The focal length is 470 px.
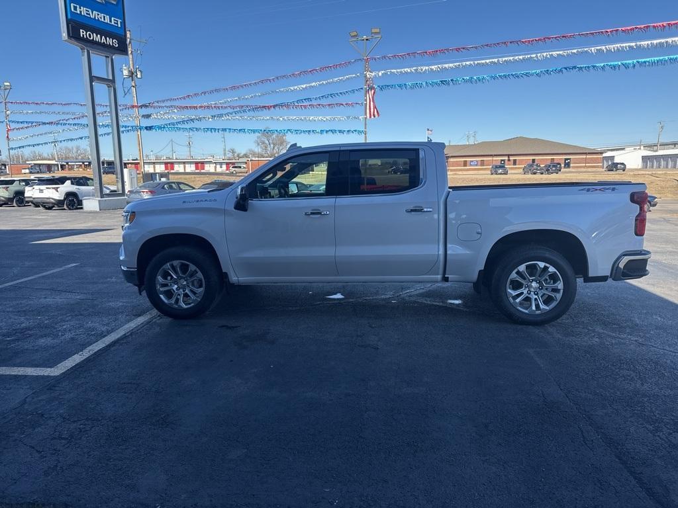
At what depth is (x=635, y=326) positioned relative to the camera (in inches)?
203

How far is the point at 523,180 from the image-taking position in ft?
127

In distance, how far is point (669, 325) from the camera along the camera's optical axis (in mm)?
5160

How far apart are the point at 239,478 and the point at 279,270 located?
285 cm

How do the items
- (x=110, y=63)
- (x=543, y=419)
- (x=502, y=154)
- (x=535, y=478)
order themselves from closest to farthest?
1. (x=535, y=478)
2. (x=543, y=419)
3. (x=110, y=63)
4. (x=502, y=154)

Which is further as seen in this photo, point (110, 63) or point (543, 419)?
point (110, 63)

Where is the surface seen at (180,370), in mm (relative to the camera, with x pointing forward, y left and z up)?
(4180, 1407, -1037)

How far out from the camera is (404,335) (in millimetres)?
4965

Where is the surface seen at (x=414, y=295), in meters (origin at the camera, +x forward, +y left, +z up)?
(6.54, -1.04, -0.57)

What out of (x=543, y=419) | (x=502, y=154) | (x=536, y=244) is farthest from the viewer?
(x=502, y=154)

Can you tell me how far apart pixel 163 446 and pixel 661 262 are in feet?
29.8

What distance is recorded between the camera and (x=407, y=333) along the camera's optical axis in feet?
16.4

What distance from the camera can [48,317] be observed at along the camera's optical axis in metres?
5.78

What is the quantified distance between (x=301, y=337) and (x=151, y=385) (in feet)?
5.19

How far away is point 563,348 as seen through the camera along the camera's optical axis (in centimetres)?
455

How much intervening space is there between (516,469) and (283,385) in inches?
73.6

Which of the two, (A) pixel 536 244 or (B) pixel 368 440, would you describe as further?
(A) pixel 536 244

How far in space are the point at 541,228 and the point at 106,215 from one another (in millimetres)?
19149

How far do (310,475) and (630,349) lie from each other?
3.46 m

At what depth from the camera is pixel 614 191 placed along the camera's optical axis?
4.90 m

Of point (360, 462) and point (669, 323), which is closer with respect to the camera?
point (360, 462)

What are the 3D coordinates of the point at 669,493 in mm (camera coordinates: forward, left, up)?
(2529, -1773, -1286)

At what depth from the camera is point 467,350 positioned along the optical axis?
4.55 metres
